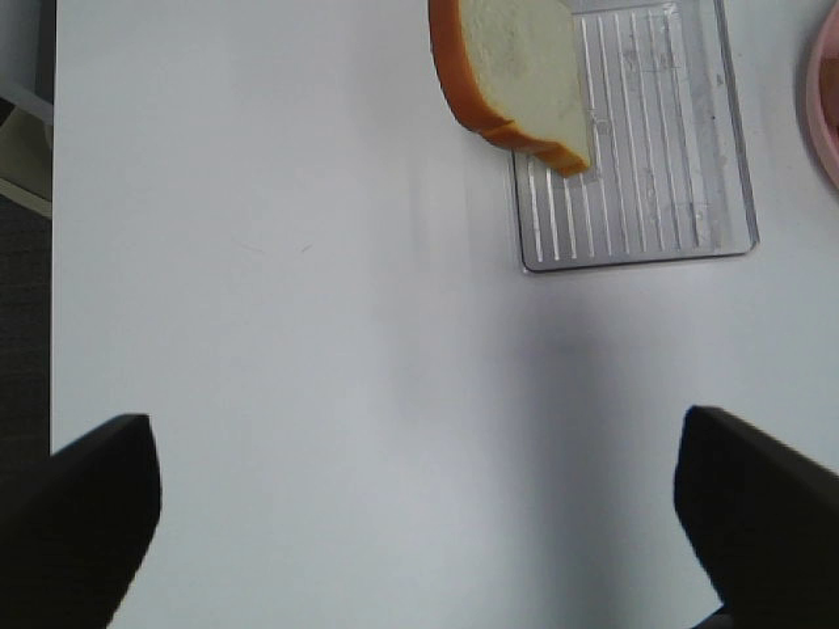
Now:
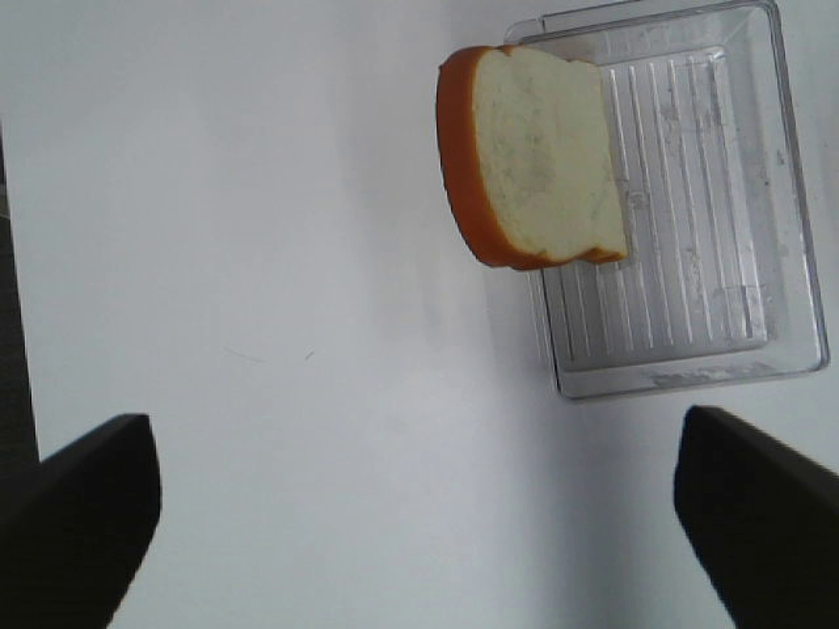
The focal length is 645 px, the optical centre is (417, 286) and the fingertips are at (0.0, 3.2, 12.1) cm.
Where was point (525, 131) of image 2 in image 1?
[502, 22]
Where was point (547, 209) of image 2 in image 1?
[519, 90]
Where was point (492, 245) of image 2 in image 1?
[467, 97]
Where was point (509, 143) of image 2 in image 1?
[488, 24]
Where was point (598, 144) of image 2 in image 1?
[567, 65]
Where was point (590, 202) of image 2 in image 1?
[558, 106]
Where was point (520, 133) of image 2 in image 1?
[497, 21]
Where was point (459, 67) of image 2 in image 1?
out of view
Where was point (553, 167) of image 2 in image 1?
[526, 61]
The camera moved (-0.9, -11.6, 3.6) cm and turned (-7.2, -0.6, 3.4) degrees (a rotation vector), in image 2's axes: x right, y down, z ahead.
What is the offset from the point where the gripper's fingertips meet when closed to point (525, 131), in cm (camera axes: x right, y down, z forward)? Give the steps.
In image 1: (502, 22)
Lens distortion: small
Without the rotation = (502, 22) rotated by (7.2, 0.6, -3.4) degrees = (495, -84)
Shift in y = -84 − 131 = -215 px
Pixels from centre = -84 − 286 = -370 px
Depth = (focal length × move down − pixels from centre × move ahead) ÷ shift = (645 × (-11.6) − (-370) × 3.6) ÷ (-215) = (-7482 − (-1332)) ÷ (-215) = -6150 ÷ (-215) = 28.6 cm
Right of the camera = (x − centre x) × depth ÷ focal length = (525 − 417) × 28.6 ÷ 645 = 4.8 cm
Down from the camera = (y − centre y) × depth ÷ focal length = (131 − 286) × 28.6 ÷ 645 = -6.9 cm
From the fingertips = (right, down, depth) − fingertips = (4.8, -6.9, 28.6) − (0.0, 3.2, 12.1) = (4.8, -10.1, 16.5) cm
Between the fingers? no
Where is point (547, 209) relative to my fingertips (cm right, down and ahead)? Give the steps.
In image 1: (519, 90)
Lens distortion: small
Without the rotation = (519, 90) rotated by (7.2, 0.6, -3.4) degrees = (516, -9)
Shift in y = -9 − 209 = -218 px
Pixels from centre = -9 − 286 = -295 px
Depth = (focal length × move down − pixels from centre × move ahead) ÷ shift = (645 × (-11.6) − (-295) × 3.6) ÷ (-218) = (-7482 − (-1062)) ÷ (-218) = -6420 ÷ (-218) = 29.4 cm
Right of the camera = (x − centre x) × depth ÷ focal length = (547 − 417) × 29.4 ÷ 645 = 5.9 cm
Down from the camera = (y − centre y) × depth ÷ focal length = (209 − 286) × 29.4 ÷ 645 = -3.5 cm
From the fingertips = (right, down, depth) − fingertips = (5.9, -3.5, 29.4) − (0.0, 3.2, 12.1) = (5.9, -6.7, 17.3) cm
Between the fingers? no
